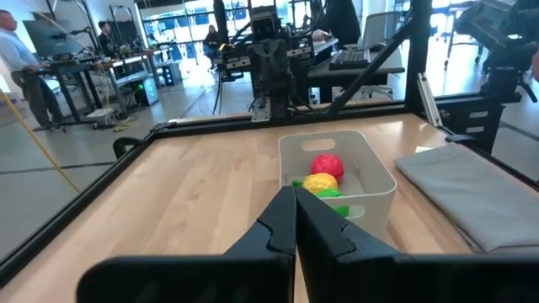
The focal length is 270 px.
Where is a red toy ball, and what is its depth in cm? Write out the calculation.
Pixel: (326, 164)
Edges: (313, 161), (344, 170)
Span in pixels = √((344 − 313)² + (170 − 161)²) = 32 px
Physical span ≈ 5.2 cm
Depth = focal length × physical span / span in pixels = 270 × 5.2 / 32 = 43.9 cm
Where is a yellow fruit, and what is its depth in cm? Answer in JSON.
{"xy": [321, 181], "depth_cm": 40.0}
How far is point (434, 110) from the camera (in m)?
0.660
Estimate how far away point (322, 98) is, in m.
1.132
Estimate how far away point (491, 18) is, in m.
0.775
